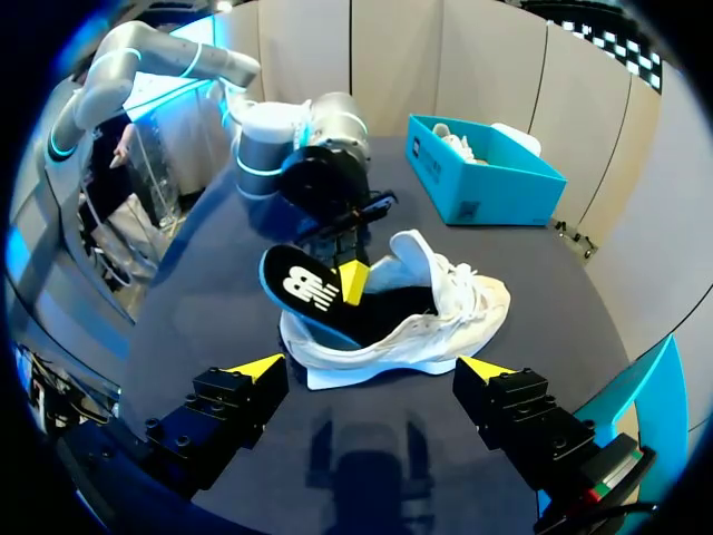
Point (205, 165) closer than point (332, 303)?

no

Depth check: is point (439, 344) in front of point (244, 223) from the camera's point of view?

yes

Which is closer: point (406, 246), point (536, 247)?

point (406, 246)

